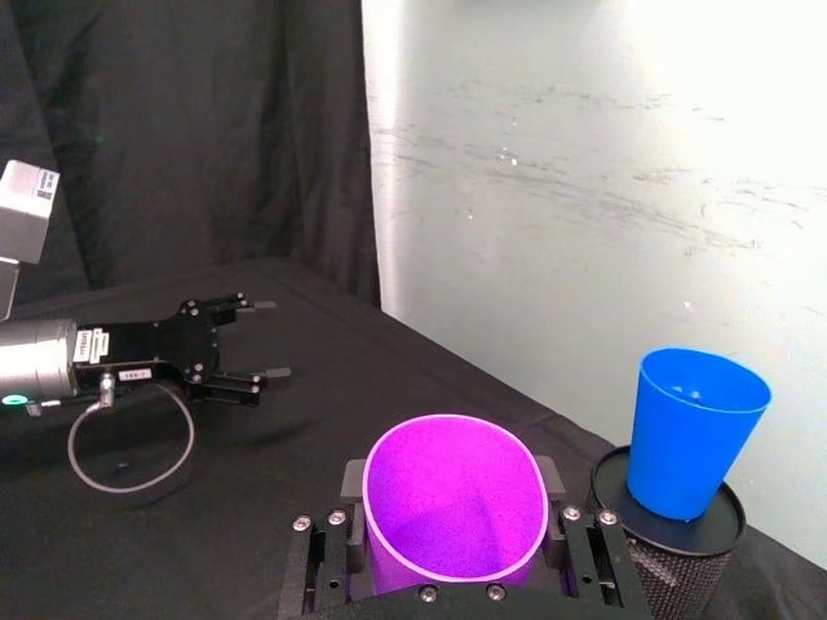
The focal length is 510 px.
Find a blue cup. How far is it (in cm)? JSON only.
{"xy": [685, 448], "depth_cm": 25.5}
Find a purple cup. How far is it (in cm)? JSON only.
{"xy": [452, 485], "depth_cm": 16.9}
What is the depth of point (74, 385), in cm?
36.4
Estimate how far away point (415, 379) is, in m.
0.576
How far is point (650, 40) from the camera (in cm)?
63.5
